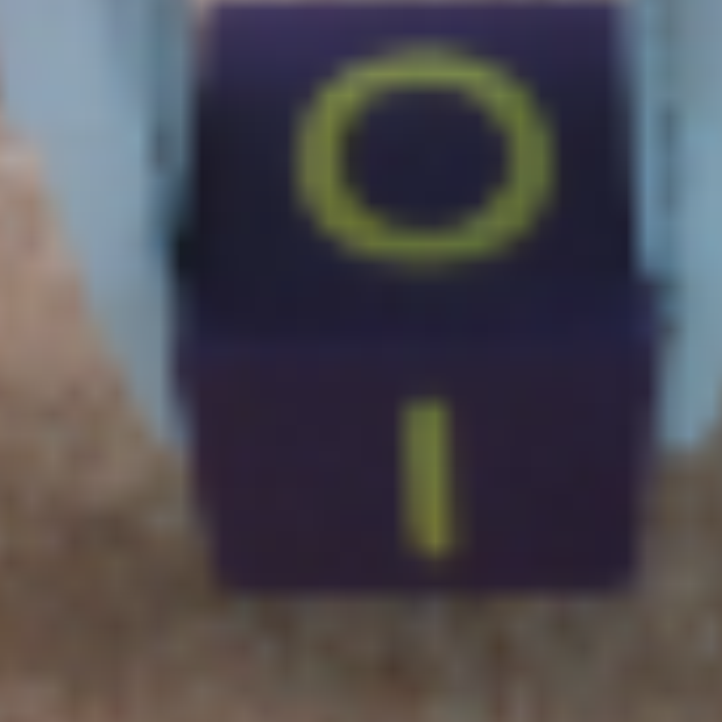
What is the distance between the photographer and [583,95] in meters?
0.17

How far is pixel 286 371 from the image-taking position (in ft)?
0.54

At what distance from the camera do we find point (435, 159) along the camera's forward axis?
0.553ft

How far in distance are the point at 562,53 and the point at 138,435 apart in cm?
6.9

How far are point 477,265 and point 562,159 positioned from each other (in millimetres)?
11

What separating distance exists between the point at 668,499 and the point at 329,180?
0.209ft

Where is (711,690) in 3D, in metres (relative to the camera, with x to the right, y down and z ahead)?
(0.032, 0.030, 0.202)

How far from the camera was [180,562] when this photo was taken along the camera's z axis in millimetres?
212

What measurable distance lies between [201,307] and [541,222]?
0.03 m

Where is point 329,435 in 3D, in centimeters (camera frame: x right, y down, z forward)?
(-0.2, 0.6, 17.3)

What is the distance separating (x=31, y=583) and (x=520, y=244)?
0.228ft

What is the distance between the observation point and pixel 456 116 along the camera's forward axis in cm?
17.0

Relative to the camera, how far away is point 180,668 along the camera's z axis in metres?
0.20

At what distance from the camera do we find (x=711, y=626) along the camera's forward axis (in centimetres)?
20.7

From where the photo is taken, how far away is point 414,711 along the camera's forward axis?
0.20 metres

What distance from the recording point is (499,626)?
20.7cm

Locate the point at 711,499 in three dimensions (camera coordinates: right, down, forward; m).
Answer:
(0.034, 0.013, 0.216)
